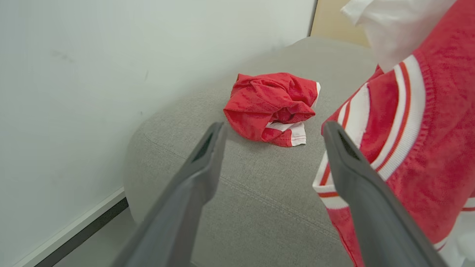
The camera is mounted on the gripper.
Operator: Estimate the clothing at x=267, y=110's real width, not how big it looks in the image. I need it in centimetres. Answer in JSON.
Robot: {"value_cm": 14.5}
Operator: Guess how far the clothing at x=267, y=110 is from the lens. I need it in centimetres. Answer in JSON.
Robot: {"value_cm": 38.0}
